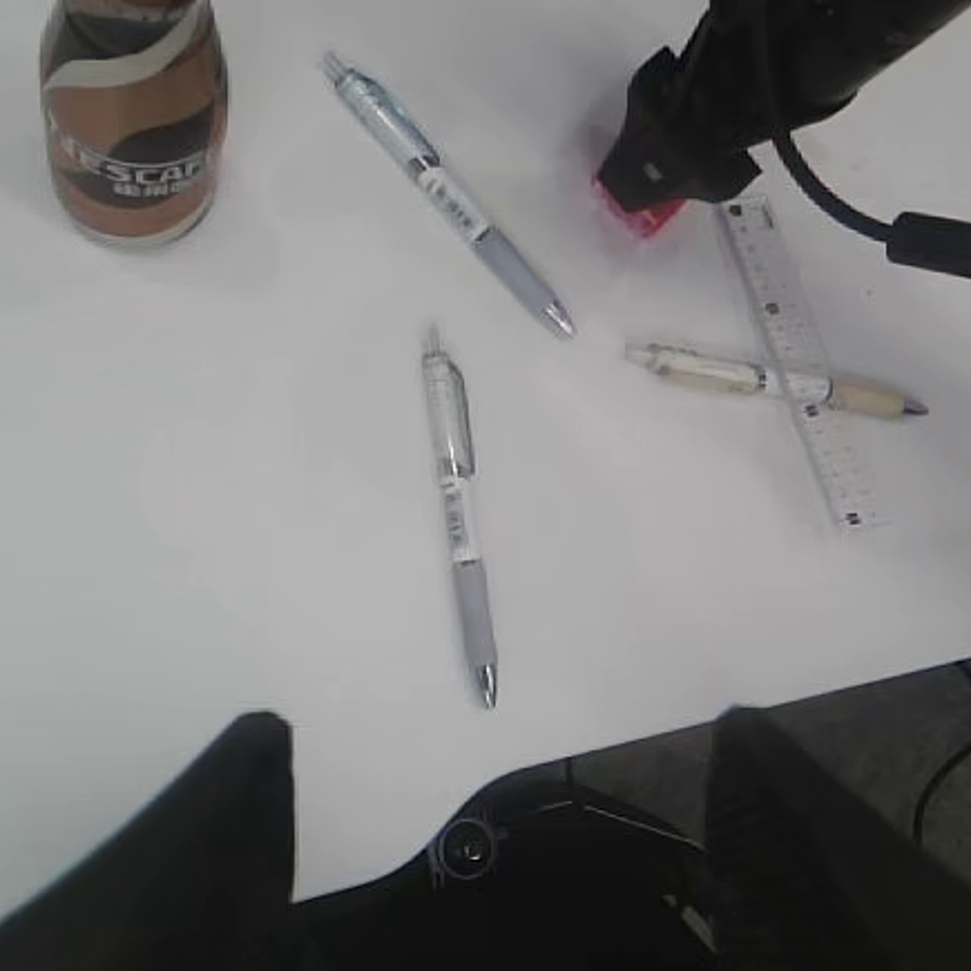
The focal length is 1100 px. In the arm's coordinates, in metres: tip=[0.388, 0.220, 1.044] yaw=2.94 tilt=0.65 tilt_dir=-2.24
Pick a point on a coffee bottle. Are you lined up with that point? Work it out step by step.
Coffee bottle: pixel (132, 68)
Going straight down, the gripper lands at: (232, 742)
Gap right in the image ~ -0.047 m
Gap up in the image ~ 0.185 m
Image right, in the arm's axes = (cos(yaw), sin(yaw)) = (cos(2.94), sin(2.94)) = (-0.980, 0.200)
Image up, in the arm's axes = (-sin(yaw), cos(yaw)) = (-0.200, -0.980)
Move = gap right * image right + gap up * image up = -0.047 * (-0.980, 0.200) + 0.185 * (-0.200, -0.980) = (0.009, -0.191) m
Target = tip + move = (0.388, 0.220) + (0.009, -0.191) = (0.397, 0.029) m
Distance to move = sqrt(0.009**2 + (-0.191)**2) = 0.191 m
Lined up (within 0.02 m)? 0.191 >= 0.02, so no
